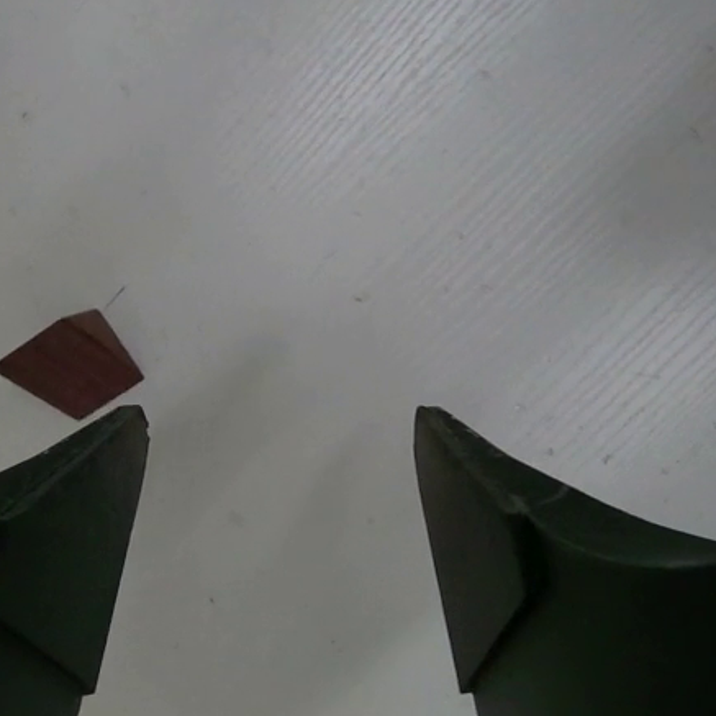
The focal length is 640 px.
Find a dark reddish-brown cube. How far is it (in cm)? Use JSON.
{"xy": [69, 364], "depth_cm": 20.2}
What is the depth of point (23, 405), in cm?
22.1
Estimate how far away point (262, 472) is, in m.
0.222
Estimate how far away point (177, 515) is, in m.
0.226
